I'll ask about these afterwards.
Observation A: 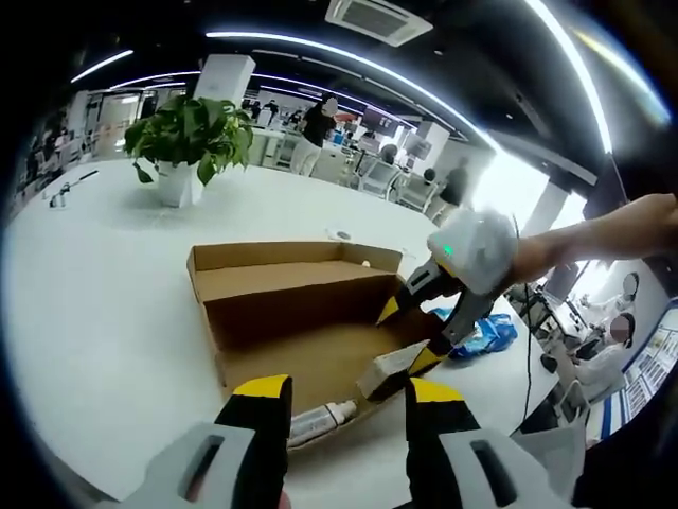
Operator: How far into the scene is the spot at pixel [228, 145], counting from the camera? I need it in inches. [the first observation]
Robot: 16.6in.
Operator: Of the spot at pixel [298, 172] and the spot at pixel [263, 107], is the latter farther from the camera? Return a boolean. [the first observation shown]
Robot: True
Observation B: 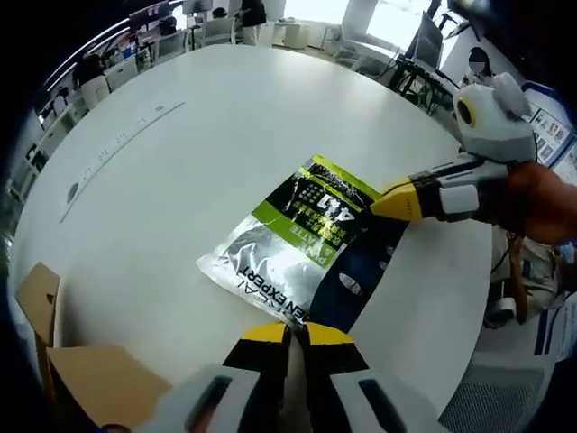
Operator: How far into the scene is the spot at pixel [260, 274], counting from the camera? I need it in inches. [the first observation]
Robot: 11.8in.
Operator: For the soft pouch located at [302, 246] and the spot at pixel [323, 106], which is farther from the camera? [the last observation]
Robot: The spot at pixel [323, 106].
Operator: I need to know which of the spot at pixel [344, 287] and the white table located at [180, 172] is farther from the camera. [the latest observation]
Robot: The white table located at [180, 172].
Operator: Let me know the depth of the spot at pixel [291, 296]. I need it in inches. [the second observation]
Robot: 5.3in.
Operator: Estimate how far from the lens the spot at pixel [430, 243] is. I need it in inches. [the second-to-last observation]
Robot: 7.6in.
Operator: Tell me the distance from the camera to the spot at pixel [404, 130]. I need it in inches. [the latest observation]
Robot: 10.3in.
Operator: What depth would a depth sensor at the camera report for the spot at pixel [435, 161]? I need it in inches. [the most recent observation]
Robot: 9.6in.
